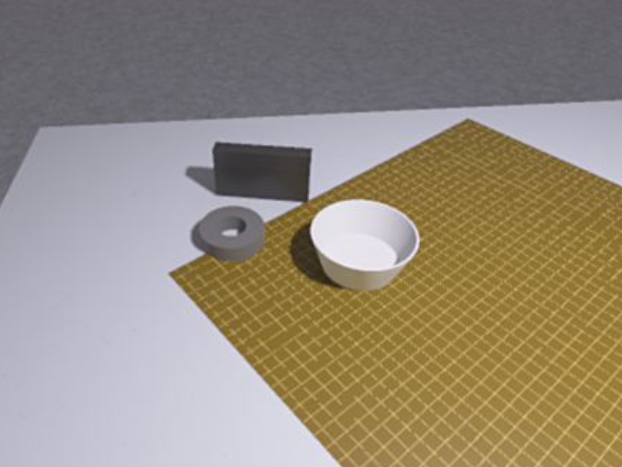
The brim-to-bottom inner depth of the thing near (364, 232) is 3.6 cm.
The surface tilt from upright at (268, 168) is 0°.
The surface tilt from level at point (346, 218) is 72°.
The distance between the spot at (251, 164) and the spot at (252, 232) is 9.0 cm.
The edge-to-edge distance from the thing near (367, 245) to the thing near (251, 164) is 6.0 cm.
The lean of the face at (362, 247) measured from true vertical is 90°.
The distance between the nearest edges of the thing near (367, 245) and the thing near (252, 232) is 5.7 cm.
